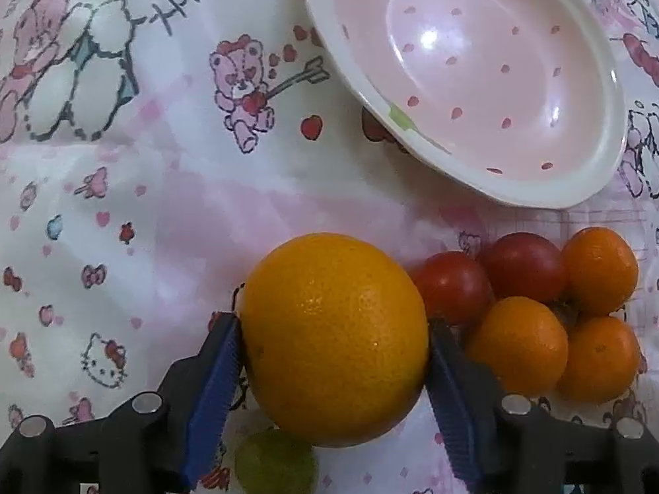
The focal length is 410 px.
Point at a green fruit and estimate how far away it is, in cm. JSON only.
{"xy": [274, 464], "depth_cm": 11.4}
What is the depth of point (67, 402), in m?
0.11
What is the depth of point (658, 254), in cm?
19.0
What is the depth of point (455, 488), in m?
0.14
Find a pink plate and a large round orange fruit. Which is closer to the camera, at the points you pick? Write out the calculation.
Pink plate: at (443, 20), depth ~ 20.1 cm
Large round orange fruit: at (333, 318), depth ~ 9.5 cm
Compare the depths: 9.5 < 20.1
Answer: large round orange fruit
